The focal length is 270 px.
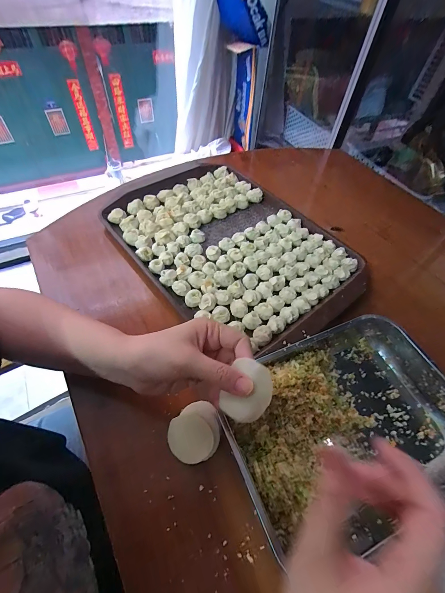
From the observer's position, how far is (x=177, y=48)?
119.9 cm

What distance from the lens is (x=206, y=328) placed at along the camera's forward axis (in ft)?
0.873

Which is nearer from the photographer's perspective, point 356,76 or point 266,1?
point 356,76

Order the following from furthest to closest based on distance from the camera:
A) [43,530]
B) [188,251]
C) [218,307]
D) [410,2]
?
1. [410,2]
2. [188,251]
3. [218,307]
4. [43,530]

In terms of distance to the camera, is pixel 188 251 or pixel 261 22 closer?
pixel 188 251

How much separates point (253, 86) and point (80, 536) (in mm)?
1468

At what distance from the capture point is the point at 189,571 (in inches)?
9.45

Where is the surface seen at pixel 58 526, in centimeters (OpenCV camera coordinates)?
(-16.2, 22.7, 27.0)

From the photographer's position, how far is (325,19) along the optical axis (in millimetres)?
939

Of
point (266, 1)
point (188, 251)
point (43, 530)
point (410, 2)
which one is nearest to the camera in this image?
point (43, 530)

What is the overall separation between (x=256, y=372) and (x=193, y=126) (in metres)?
1.336

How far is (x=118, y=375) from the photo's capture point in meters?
0.262

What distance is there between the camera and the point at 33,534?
0.231 metres

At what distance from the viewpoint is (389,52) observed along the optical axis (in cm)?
75.9

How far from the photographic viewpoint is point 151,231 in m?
0.462

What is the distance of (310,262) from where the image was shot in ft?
1.462

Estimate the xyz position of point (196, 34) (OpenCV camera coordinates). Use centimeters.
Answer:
(-9.7, -99.2, 103.6)

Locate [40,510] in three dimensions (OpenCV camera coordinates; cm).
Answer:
(-16.5, 19.4, 24.8)

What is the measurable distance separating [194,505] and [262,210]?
1.542ft

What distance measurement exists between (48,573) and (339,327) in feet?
1.215

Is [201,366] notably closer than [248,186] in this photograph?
Yes

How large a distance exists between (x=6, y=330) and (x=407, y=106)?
3.787ft

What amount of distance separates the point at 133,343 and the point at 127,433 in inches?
4.60
